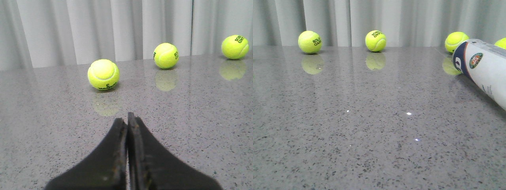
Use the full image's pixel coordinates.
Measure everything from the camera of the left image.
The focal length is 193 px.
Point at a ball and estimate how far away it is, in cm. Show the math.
Position in the image: (103, 74)
Edge pixels: (87, 74), (119, 74)
Apparent size = 119 − 87 = 32 px
Real size ≈ 6.8 cm
Depth = focal length × real size ÷ apparent size = 193 × 6.8 ÷ 32 = 41.0 cm
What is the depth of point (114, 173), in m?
0.062
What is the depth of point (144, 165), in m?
0.070
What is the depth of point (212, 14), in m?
0.617
